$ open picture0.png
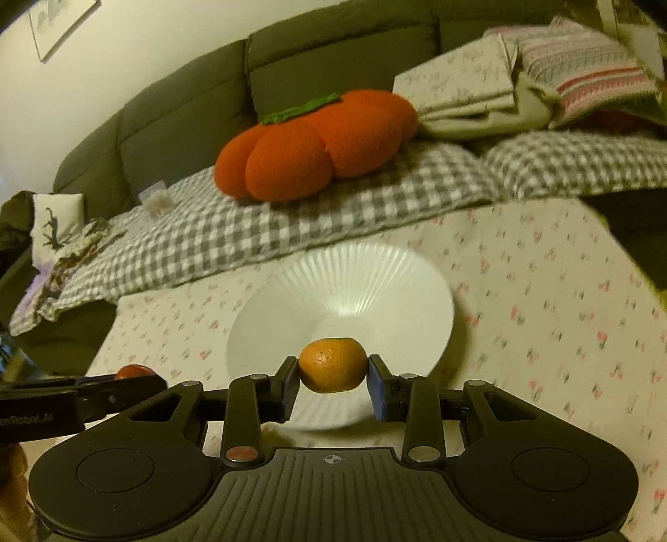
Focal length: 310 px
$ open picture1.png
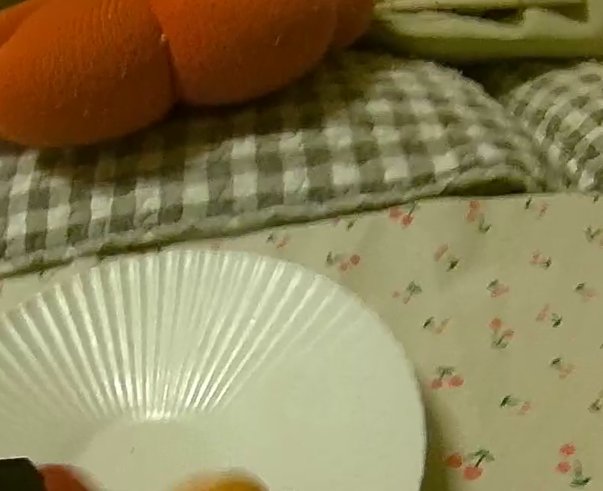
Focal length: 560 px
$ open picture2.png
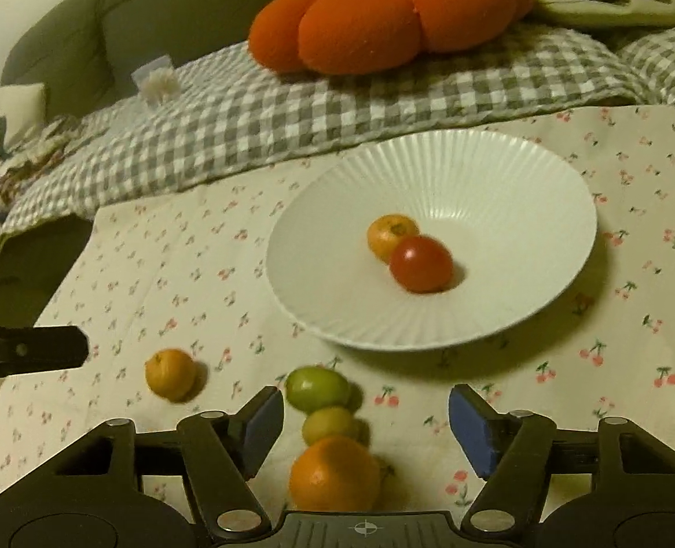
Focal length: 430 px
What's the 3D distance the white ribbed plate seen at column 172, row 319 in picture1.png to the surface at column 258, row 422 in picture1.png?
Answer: 6.8 centimeters.
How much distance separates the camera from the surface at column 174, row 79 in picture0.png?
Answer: 81.6 centimeters.
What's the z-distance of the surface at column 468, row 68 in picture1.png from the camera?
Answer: 51.2 centimeters.
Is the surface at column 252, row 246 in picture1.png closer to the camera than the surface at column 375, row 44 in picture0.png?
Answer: Yep.
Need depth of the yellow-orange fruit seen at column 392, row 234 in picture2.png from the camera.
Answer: 27.6 centimeters.
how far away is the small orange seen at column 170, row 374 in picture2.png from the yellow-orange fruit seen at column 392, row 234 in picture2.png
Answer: 17.3 centimeters.
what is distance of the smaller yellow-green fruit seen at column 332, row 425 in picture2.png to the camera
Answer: 20.2 centimeters.
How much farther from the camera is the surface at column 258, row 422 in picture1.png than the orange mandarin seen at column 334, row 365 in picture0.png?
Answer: 8.5 centimeters.
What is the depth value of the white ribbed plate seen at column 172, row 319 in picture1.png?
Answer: 25.1 centimeters.
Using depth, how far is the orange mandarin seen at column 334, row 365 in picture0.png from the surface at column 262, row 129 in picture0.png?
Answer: 45.9 centimeters.
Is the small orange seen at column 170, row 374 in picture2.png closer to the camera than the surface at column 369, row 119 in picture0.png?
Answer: Yep.
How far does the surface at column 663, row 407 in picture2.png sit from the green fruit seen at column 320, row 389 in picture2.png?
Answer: 18.1 centimeters.
